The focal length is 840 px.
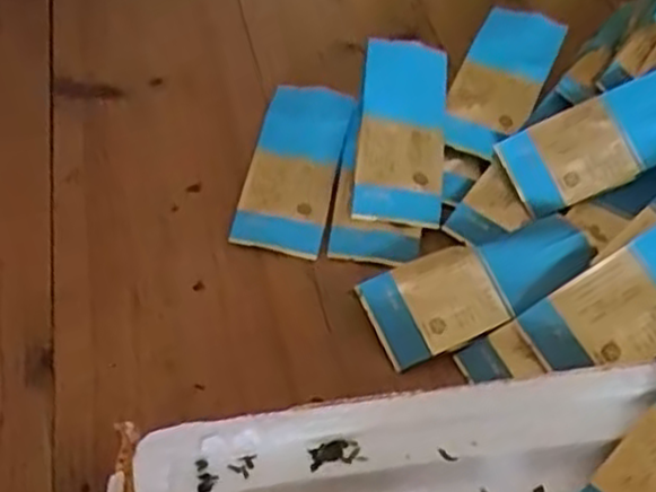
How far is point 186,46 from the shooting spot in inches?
26.25

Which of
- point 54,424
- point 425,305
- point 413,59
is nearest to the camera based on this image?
point 54,424

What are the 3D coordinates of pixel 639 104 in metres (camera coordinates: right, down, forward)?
(0.188, -0.085, 0.516)

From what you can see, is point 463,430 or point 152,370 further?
point 152,370

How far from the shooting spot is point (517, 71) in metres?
0.583

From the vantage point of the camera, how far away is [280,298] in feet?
1.593

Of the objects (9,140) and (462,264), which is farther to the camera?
(9,140)

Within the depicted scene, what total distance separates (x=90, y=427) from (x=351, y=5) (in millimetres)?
449

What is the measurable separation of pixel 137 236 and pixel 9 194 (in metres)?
0.118

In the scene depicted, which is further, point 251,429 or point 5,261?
point 5,261

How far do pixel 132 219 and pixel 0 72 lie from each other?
181mm

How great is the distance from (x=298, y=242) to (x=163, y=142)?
0.123 metres

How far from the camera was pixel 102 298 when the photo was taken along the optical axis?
0.465m

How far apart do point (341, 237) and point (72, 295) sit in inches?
6.39

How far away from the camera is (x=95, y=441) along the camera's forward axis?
407mm

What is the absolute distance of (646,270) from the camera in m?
0.427

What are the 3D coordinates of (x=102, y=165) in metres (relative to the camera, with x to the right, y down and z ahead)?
(-0.145, -0.052, 0.535)

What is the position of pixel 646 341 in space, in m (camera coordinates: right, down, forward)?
(0.157, 0.047, 0.416)

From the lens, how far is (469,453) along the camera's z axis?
374mm

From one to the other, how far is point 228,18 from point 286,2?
0.053 meters

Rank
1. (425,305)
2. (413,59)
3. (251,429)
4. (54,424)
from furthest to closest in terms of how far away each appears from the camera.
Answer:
(413,59) → (425,305) → (54,424) → (251,429)

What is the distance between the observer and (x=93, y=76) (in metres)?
0.593

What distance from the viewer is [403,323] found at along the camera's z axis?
45.8cm
